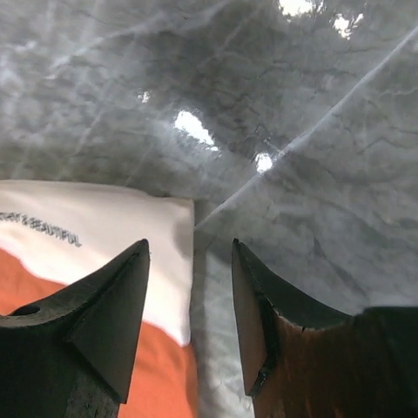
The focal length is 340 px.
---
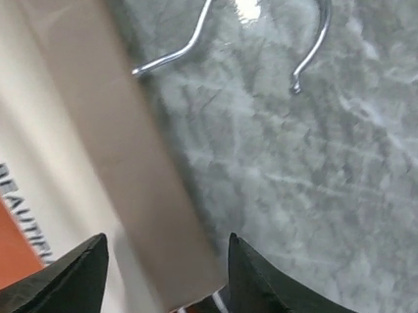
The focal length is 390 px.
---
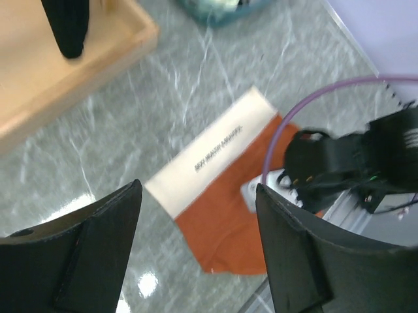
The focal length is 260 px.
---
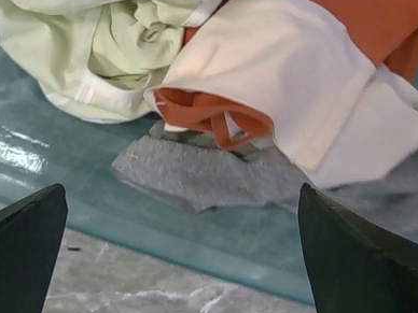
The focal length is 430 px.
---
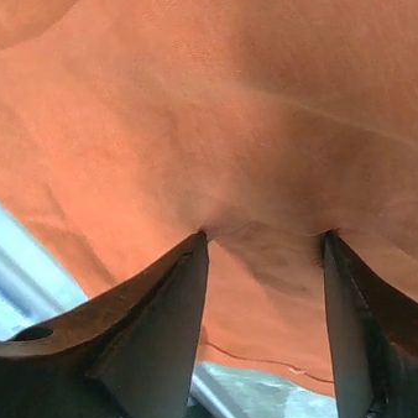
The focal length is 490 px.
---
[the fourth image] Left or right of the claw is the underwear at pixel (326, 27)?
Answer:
Right
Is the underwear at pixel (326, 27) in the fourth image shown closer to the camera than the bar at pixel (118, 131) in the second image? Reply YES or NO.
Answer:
NO
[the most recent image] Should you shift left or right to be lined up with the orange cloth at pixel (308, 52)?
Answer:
Right
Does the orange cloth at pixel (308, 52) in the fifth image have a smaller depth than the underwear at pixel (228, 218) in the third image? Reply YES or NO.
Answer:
YES
